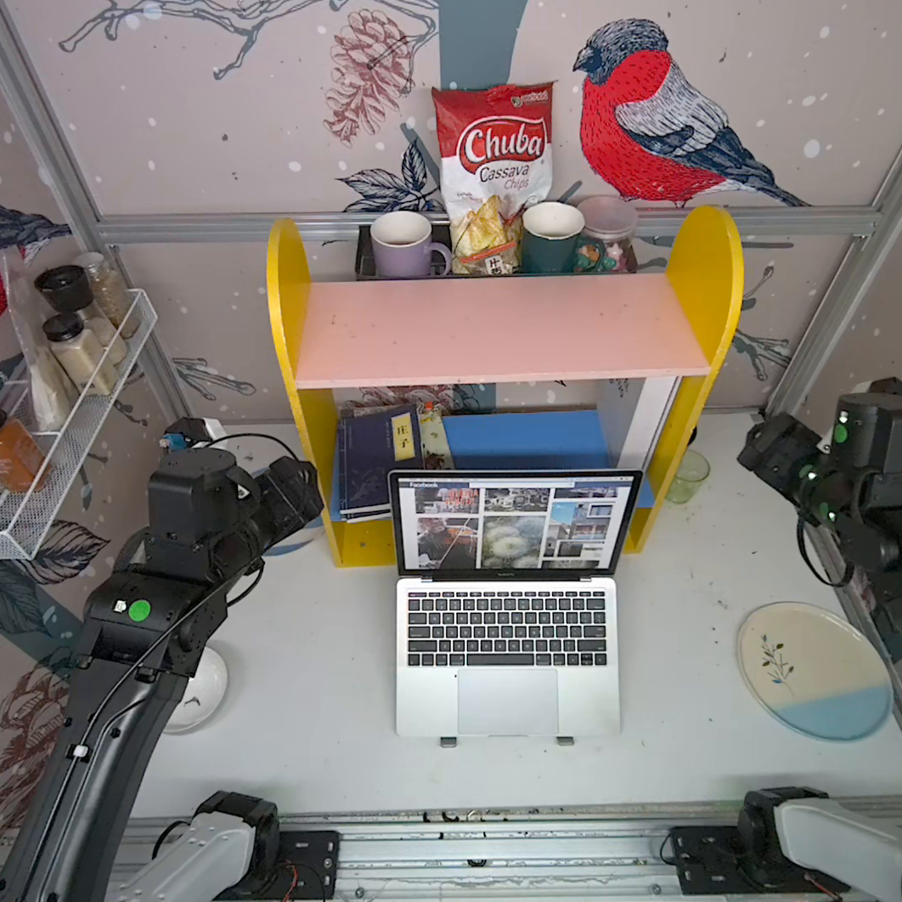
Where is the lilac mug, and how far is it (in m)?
(403, 246), 0.824 m
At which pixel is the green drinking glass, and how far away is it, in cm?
(680, 490), 108.2 cm
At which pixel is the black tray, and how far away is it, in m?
(454, 274), 0.886 m
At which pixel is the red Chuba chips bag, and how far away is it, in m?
(493, 141), 0.793 m
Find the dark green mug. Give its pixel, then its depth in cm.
(553, 228), 85.9 cm
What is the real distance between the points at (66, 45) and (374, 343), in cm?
54.8
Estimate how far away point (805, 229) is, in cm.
95.6
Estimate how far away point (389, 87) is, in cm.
84.0
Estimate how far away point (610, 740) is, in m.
0.841
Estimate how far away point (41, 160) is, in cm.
84.6
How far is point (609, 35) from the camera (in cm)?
79.4
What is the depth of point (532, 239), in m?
0.814
